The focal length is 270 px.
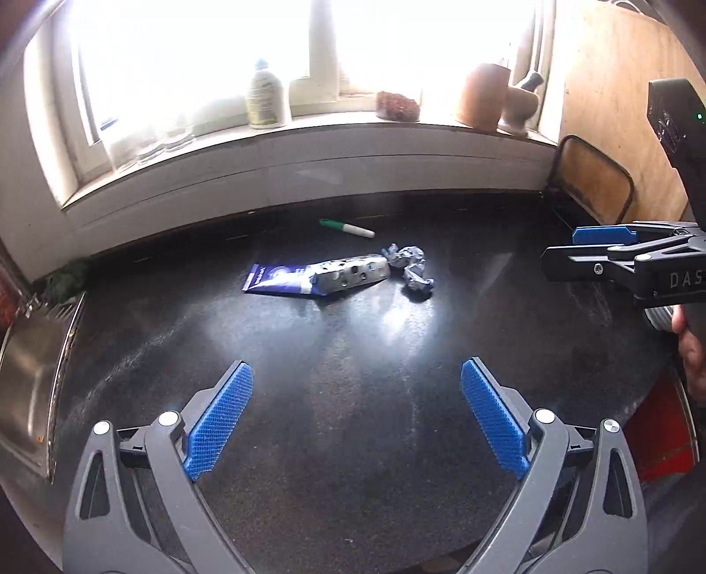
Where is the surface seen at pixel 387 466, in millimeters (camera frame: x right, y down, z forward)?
(32, 174, 219)

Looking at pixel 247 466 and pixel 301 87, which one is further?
pixel 301 87

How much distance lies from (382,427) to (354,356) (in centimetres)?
8.8

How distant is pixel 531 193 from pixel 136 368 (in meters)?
0.84

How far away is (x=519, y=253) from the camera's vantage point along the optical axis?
43.5cm

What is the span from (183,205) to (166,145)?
117 millimetres

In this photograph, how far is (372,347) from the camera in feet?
1.02

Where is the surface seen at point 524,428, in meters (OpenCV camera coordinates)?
(0.053, 0.044, 0.063)

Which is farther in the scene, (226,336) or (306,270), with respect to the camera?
(306,270)

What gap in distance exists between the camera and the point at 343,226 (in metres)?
0.45

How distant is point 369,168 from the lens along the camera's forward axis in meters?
0.43

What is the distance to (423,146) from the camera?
41.6 cm

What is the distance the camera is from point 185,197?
1.240ft

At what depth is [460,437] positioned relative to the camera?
235 mm

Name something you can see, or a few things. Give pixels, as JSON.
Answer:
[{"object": "window sill", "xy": [324, 120]}]

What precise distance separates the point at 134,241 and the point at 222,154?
0.836 ft

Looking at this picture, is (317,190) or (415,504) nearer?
(415,504)

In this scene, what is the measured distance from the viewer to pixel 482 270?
1.313 ft
